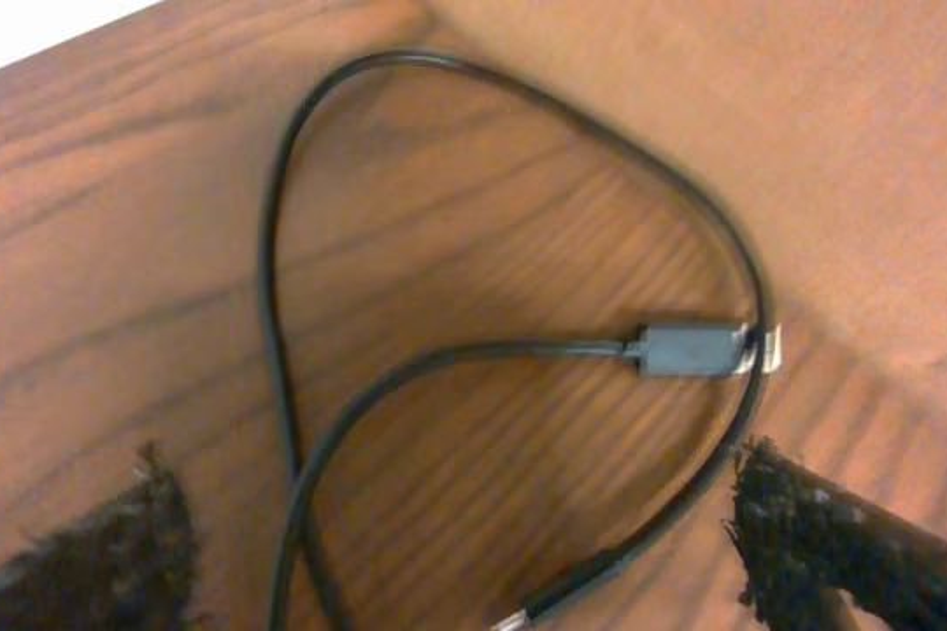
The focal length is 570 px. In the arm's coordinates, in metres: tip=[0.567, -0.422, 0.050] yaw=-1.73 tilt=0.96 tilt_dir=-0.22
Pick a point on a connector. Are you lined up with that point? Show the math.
Connector: pixel (686, 349)
Going straight down, the gripper lands at: (431, 555)
Gap right in the image ≈ 0.069 m
Gap up in the image ≈ 0.054 m
Image right, in the arm's axes = (cos(yaw), sin(yaw)) = (cos(-1.73), sin(-1.73)) = (-0.159, -0.987)
Image up, in the arm's axes = (-sin(yaw), cos(yaw)) = (0.987, -0.159)
Move = gap right × image right + gap up × image up = 0.069 × (-0.159, -0.987) + 0.054 × (0.987, -0.159) = (0.042, -0.077) m
New position = tip + move = (0.567, -0.422) + (0.042, -0.077) = (0.609, -0.499) m
Distance to move = √(0.042² + (-0.077)²) = 0.088 m
Lined up (within 0.02 m)? 0.088 ≥ 0.02, so no
